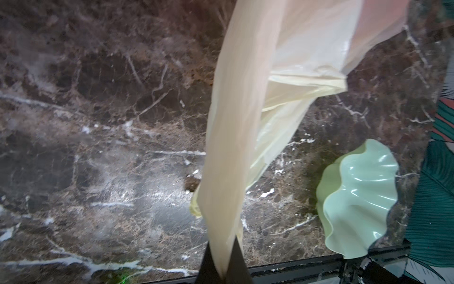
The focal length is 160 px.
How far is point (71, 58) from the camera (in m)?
0.17
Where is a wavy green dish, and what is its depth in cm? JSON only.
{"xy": [357, 192], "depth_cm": 38.0}
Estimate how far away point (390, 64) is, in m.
0.40
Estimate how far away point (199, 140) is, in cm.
23.4
